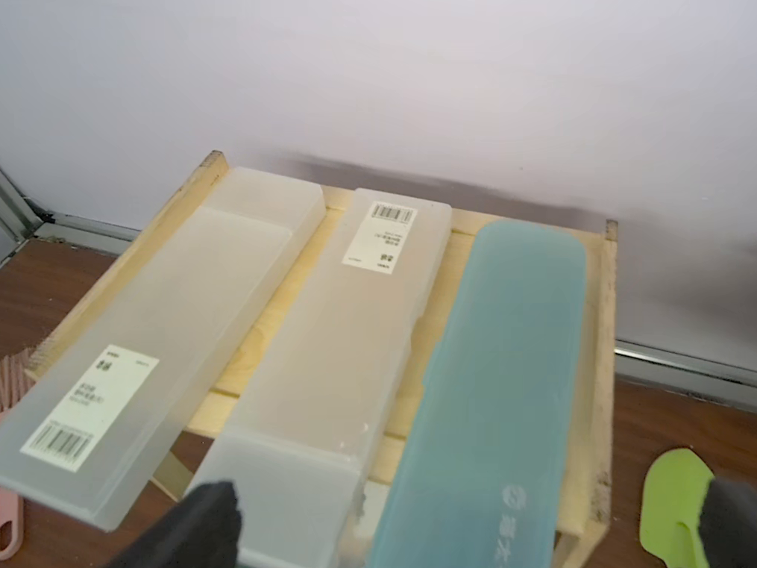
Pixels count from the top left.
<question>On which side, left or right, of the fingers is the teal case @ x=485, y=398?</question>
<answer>Right, as far as I can tell.</answer>
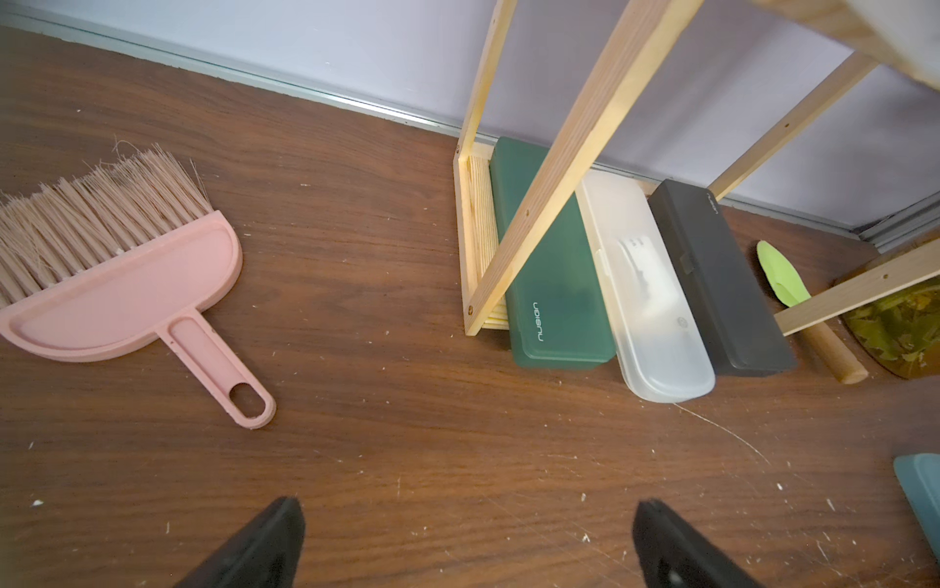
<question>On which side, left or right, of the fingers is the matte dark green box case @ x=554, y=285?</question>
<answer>Right, as far as I can tell.</answer>
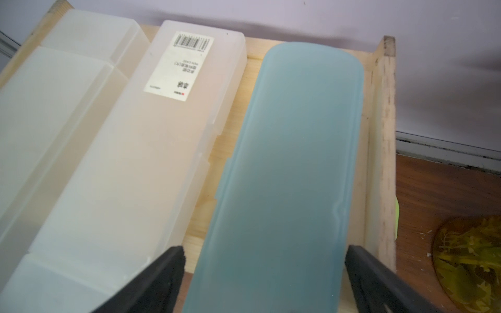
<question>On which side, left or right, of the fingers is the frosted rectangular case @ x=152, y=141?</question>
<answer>Left, as far as I can tell.</answer>
